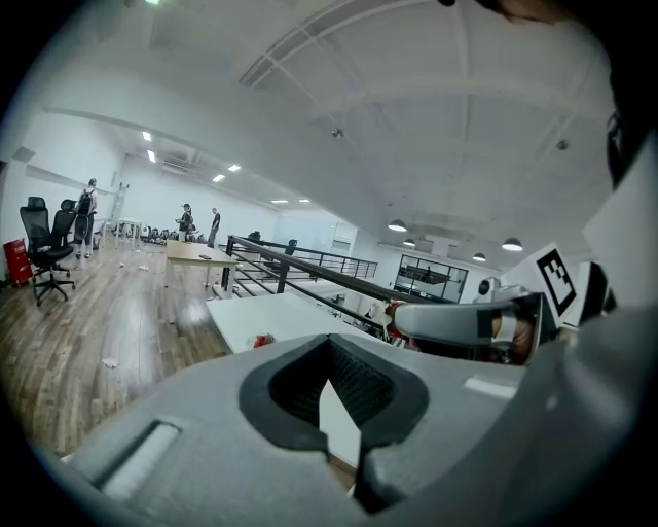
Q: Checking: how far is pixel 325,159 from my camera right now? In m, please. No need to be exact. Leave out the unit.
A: 3.24
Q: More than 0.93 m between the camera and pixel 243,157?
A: yes
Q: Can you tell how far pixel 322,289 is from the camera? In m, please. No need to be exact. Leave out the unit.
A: 4.43
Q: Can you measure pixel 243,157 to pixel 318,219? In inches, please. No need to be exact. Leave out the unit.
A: 160
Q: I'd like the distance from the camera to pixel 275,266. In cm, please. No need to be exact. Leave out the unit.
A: 355
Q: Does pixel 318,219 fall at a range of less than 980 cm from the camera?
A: yes
